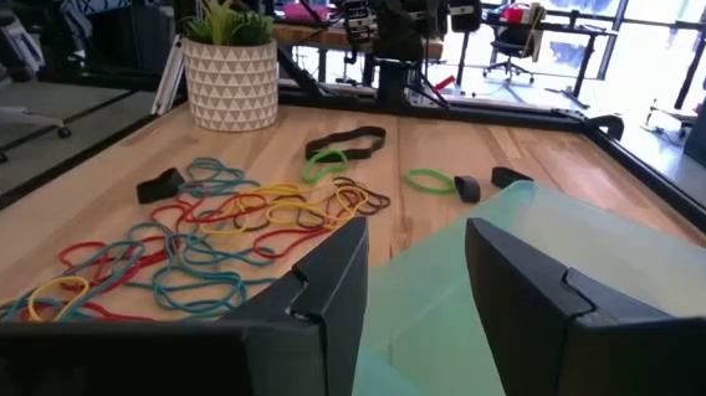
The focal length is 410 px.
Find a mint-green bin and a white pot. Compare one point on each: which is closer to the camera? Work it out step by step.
Mint-green bin: at (424, 350), depth ≈ 27.5 cm
White pot: at (231, 72), depth ≈ 55.5 cm
Compare the depths: 27.5 < 55.5
Closer: mint-green bin
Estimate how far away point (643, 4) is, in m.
3.840
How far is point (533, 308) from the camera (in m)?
0.071
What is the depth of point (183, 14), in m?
0.655
